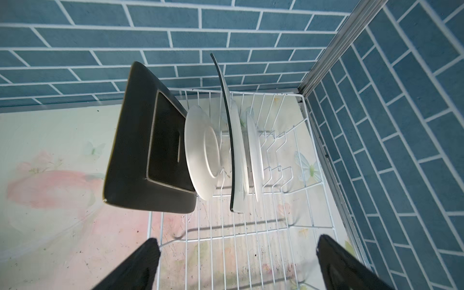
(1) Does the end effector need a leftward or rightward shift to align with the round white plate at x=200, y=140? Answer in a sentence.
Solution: In the photo, the round white plate at x=200, y=140 is found to the left of the gripper.
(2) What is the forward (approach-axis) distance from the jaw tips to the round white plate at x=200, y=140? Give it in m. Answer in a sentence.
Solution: For the fingertips to be even with the round white plate at x=200, y=140, the arm must advance 0.200 m.
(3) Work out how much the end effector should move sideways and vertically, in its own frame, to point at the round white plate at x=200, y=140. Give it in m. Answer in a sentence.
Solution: The in-plane displacement from the gripper axis to the round white plate at x=200, y=140 amounts to 0.058 m to the left and 0.024 m down.
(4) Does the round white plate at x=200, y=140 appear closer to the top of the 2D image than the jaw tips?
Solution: Yes.
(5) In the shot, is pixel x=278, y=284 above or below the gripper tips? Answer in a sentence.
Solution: In the shot, pixel x=278, y=284 is below the gripper tips.
